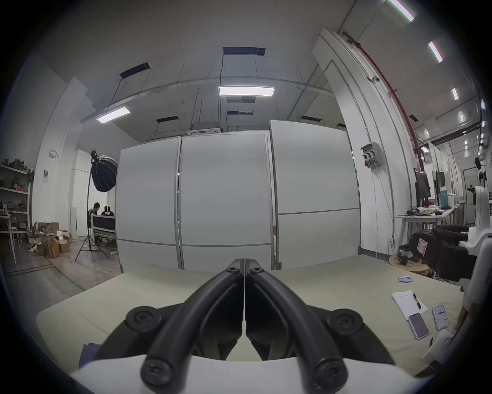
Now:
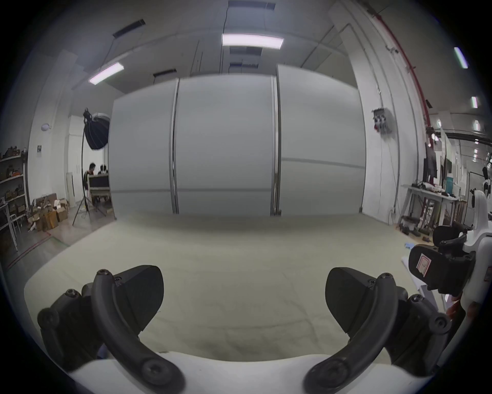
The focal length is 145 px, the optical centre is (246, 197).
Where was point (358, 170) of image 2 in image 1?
[353, 211]
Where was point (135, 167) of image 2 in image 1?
[141, 219]
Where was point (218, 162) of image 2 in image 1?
[220, 218]
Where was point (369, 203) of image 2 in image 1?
[368, 238]
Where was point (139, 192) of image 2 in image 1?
[145, 242]
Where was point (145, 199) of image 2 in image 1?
[151, 249]
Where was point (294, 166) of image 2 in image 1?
[291, 218]
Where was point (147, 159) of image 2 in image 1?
[153, 212]
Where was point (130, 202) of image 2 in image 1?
[136, 250]
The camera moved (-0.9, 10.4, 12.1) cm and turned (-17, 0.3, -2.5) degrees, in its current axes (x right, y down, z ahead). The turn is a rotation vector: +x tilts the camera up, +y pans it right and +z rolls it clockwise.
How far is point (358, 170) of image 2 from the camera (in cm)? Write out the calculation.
Match in image 1: (353, 211)
Lens distortion: too large to triangulate
Depth ≈ 140.4 cm
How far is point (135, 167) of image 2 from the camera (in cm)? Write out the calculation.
Match in image 1: (141, 219)
Lens distortion: too large to triangulate
Depth ≈ 125.4 cm
